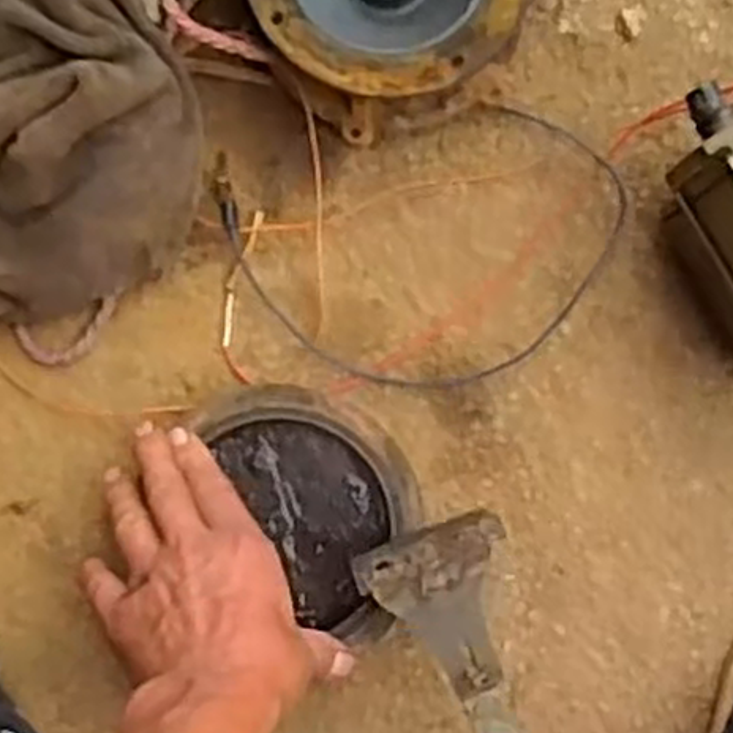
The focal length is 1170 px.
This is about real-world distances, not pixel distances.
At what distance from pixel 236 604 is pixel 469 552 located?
0.127 m

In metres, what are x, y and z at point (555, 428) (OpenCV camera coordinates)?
(0.107, 0.035, 0.652)

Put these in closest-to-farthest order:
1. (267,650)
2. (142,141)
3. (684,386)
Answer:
(267,650) < (142,141) < (684,386)

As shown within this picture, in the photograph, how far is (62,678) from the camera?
2.102ft

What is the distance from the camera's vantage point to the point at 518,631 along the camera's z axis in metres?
0.645

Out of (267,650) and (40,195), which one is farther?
(40,195)

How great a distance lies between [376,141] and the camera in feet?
2.142

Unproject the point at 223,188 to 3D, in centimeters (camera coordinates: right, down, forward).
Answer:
(-7.7, -9.7, 65.1)

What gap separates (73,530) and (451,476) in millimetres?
209

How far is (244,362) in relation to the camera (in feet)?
2.128

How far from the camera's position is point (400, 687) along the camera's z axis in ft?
2.097

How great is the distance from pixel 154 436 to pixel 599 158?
0.289 m

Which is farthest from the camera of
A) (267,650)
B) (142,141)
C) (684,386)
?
(684,386)

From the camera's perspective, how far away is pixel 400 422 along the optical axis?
0.651 meters

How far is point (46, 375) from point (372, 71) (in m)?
0.236

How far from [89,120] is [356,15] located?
5.91 inches

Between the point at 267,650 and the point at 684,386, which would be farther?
the point at 684,386

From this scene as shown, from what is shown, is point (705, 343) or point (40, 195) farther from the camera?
point (705, 343)

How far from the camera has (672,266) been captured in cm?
65.4

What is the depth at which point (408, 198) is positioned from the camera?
0.658 meters

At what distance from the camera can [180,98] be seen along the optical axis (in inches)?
24.22

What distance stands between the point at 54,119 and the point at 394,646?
1.062ft

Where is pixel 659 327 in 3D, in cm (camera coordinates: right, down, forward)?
(16.7, -2.2, 65.6)
